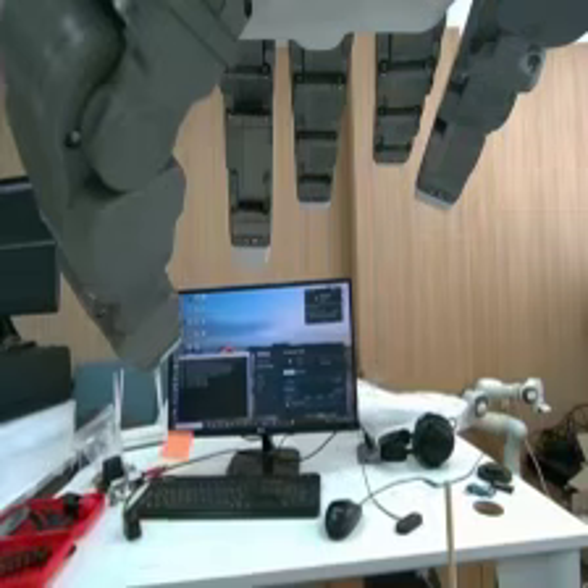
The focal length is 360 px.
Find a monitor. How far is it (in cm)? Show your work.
Location: (258, 360)
Opposite edges: (171, 366), (352, 356)
Span in pixels = sqrt((352 - 171)**2 + (366 - 356)**2) = 181 px
Actual span ~ 52.8 cm
Distance = focal length * actual span / span in pixels = 360 * 52.8 / 181 = 105.0 cm
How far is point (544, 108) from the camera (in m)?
2.840
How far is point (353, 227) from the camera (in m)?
2.798
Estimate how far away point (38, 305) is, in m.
1.108
